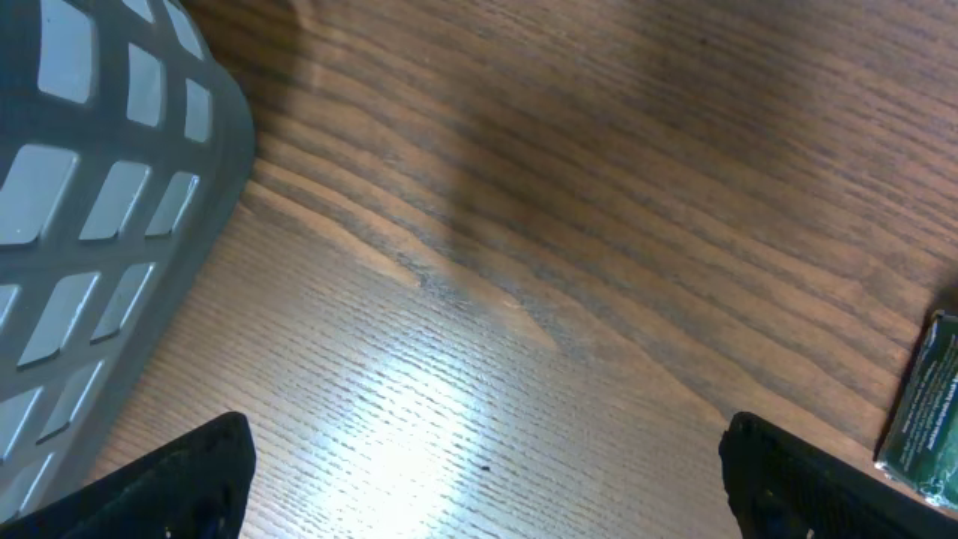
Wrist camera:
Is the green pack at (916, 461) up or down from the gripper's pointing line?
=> down
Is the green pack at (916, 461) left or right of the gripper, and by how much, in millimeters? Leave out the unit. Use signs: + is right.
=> 154
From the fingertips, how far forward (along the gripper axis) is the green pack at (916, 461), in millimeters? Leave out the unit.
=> 53
